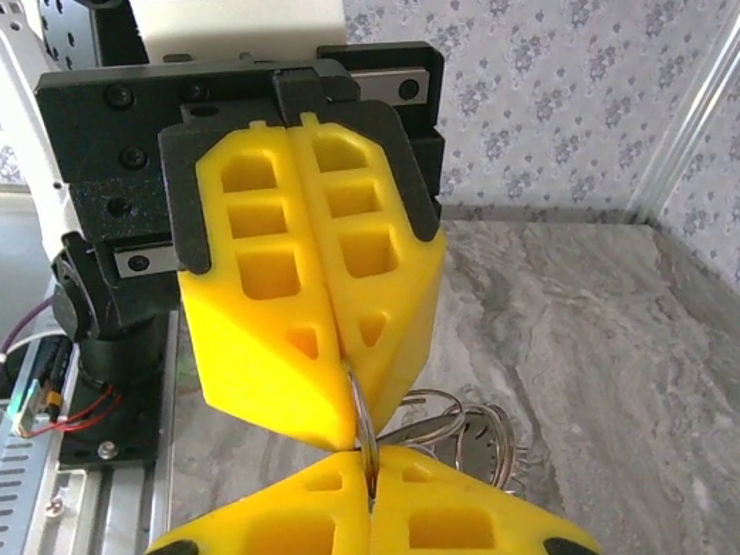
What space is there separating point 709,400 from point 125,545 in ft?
1.87

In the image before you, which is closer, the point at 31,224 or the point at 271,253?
the point at 271,253

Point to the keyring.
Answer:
(455, 427)

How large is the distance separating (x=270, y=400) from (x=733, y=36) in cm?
90.3

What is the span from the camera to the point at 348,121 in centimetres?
12.3

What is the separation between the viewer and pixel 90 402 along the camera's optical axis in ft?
1.48

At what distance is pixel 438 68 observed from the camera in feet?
0.51

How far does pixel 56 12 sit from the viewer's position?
24.5 centimetres

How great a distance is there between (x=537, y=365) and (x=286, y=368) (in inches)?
21.12

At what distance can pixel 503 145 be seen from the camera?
801mm

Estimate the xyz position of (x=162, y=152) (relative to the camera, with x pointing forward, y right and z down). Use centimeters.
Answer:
(11.1, -4.2, -2.5)

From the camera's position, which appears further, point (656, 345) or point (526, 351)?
point (656, 345)

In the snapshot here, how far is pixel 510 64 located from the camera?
2.376ft

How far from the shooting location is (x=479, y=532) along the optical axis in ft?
0.24

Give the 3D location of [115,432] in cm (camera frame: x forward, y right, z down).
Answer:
(43.4, -20.0, 12.2)

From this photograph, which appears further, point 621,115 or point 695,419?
point 621,115

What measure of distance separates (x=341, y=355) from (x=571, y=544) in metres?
0.04

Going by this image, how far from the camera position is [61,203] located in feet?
1.25
